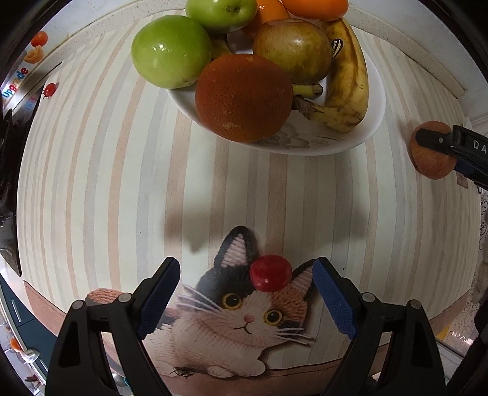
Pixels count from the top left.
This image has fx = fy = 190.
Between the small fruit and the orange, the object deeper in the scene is the small fruit.
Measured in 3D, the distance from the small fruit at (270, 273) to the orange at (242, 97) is 11 cm.
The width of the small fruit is 3 cm.
